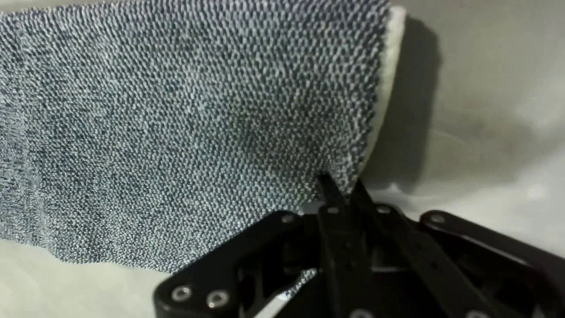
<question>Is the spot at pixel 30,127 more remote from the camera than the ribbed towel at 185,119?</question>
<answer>Yes</answer>
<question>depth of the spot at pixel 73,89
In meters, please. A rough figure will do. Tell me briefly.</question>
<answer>The estimated depth of the spot at pixel 73,89 from the camera is 0.18 m.</answer>
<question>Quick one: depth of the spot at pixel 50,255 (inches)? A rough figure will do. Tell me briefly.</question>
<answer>Seen from the camera, the spot at pixel 50,255 lies at a depth of 12 in.</answer>
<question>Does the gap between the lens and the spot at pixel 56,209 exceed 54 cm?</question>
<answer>No</answer>
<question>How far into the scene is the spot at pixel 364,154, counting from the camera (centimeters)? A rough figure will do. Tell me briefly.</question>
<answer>From the viewpoint of this photo, the spot at pixel 364,154 is 15 cm away.</answer>
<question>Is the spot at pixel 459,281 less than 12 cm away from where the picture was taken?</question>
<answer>Yes</answer>
